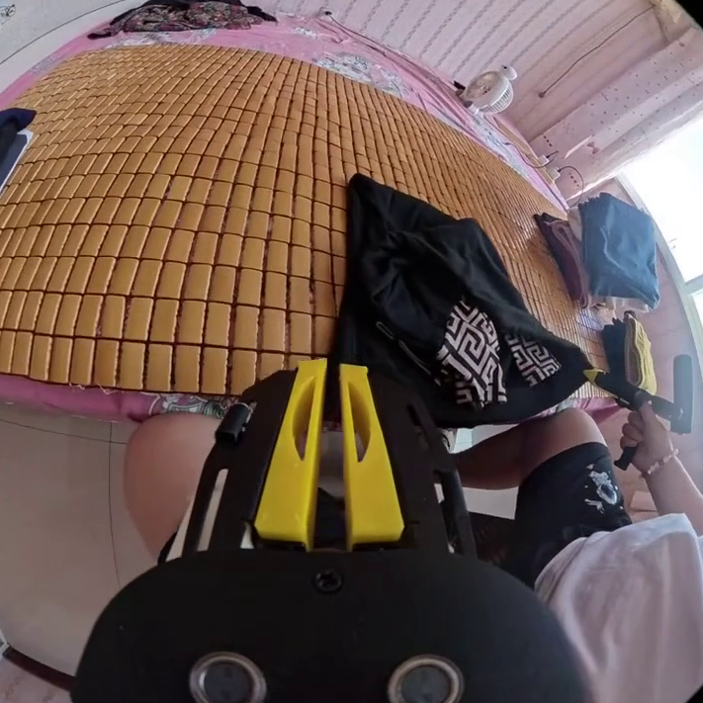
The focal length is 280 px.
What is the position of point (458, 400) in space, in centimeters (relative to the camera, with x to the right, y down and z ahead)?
(11.4, 5.2, 28.2)

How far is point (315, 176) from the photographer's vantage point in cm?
31.9

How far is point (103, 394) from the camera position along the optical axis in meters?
0.17

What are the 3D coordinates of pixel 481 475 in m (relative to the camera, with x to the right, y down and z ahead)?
(0.306, 0.286, 0.574)

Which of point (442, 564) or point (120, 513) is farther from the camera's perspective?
point (120, 513)

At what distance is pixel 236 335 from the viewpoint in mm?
221

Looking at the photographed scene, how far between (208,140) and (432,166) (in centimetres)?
43.2

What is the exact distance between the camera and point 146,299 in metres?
0.19

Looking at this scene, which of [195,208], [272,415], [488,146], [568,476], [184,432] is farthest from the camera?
[488,146]

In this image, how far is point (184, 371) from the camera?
198 millimetres

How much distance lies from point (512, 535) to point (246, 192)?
0.60m

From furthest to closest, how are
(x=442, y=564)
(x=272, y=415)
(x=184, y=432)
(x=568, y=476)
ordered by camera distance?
(x=568, y=476), (x=184, y=432), (x=272, y=415), (x=442, y=564)

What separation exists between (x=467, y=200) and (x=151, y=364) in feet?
1.99

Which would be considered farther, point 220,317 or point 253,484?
point 220,317

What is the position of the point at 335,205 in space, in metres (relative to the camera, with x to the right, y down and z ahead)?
(-0.018, -0.182, 0.319)

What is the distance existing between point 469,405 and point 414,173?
41.8 cm

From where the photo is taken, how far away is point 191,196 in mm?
239

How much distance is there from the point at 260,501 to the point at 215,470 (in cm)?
1.7

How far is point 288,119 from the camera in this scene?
0.34 metres

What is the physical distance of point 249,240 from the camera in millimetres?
252

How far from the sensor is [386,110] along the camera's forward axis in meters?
0.51

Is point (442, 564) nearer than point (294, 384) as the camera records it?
Yes

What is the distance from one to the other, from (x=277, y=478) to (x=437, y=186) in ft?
1.85
